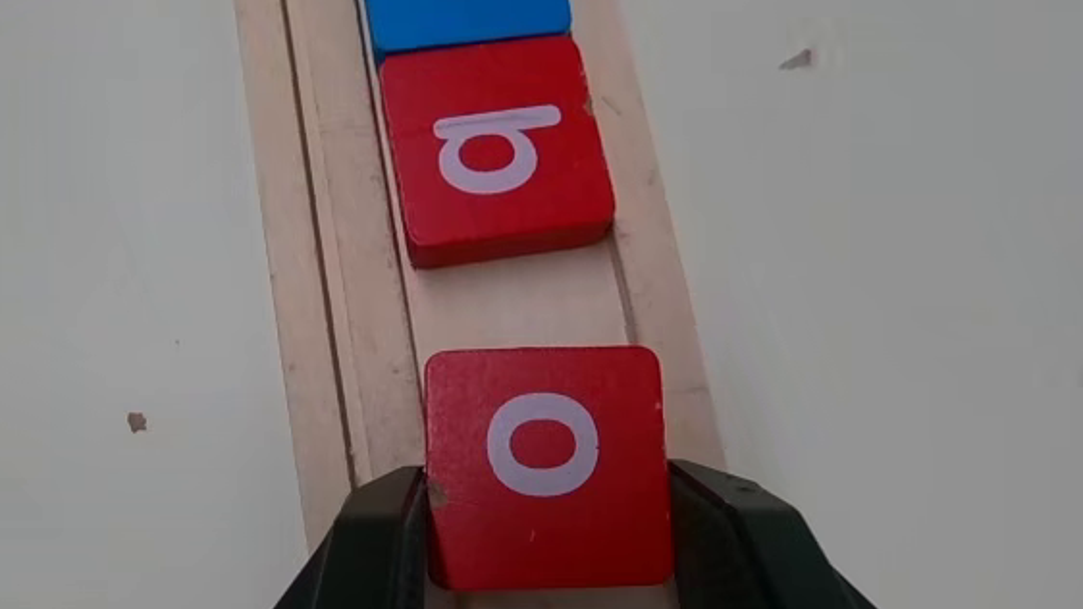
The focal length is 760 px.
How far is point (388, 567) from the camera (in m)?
0.073
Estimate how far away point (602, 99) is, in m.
0.133
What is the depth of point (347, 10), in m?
0.128
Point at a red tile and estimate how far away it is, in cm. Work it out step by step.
Location: (546, 467)
Edges: (426, 472), (665, 464)
Size in pixels = √((665 - 426)² + (472 - 464)²) = 239 px
Actual size ≈ 2.9 cm
Distance = focal length · actual size / size in pixels = 760 · 2.9 / 239 = 9.2 cm
